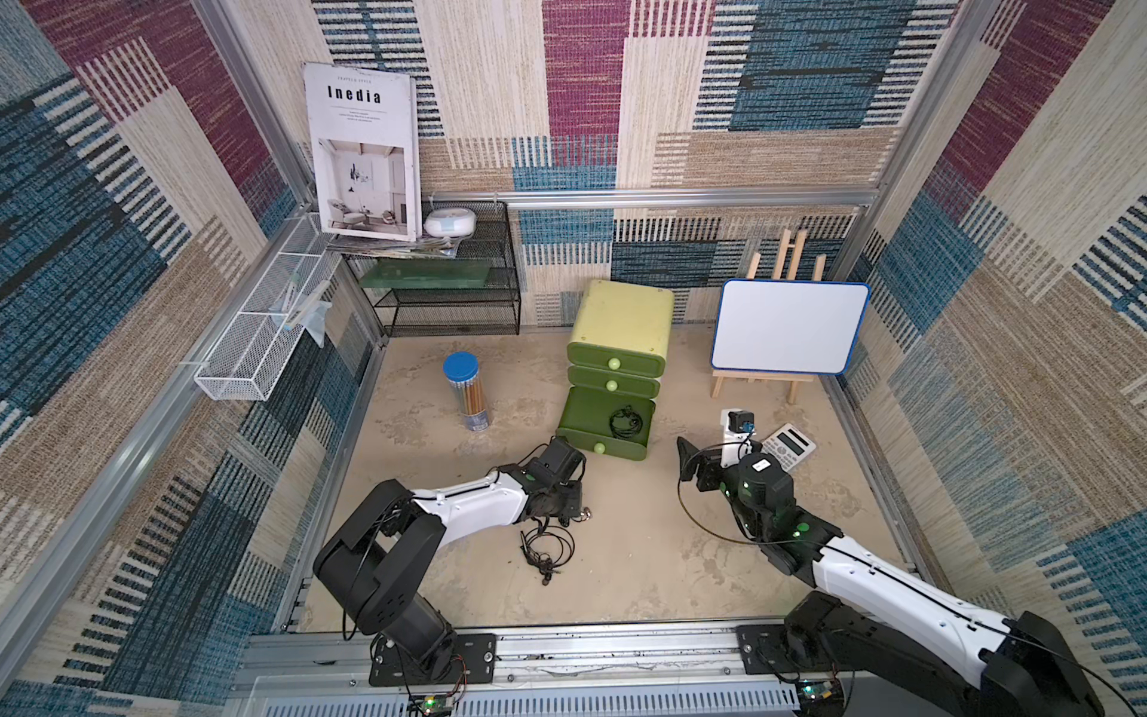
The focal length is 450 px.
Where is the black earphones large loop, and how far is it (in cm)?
(612, 417), 103.5 cm
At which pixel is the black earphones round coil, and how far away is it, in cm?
(624, 422), 103.3 cm
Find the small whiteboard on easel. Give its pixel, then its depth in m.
(767, 329), 0.996 m
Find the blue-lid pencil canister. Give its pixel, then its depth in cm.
(461, 369), 88.7 cm
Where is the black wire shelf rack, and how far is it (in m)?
(474, 291), 1.168 m
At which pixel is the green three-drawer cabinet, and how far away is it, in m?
(617, 348), 0.895 m
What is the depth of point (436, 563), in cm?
85.7
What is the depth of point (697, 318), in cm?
126.1
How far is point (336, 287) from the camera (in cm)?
107.4
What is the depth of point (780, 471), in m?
0.612
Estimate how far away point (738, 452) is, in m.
0.690
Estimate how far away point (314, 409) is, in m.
0.977
